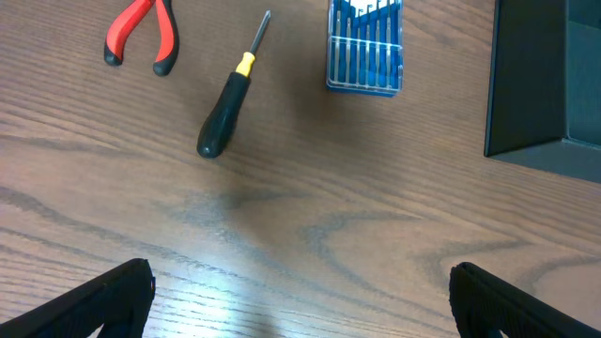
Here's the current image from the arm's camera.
Q1. How far do the arm's fingertips sit from the screwdriver seen at [220, 123]?
A) 80.3 centimetres B) 167.8 centimetres C) 38.5 centimetres D) 18.4 centimetres
A1. D

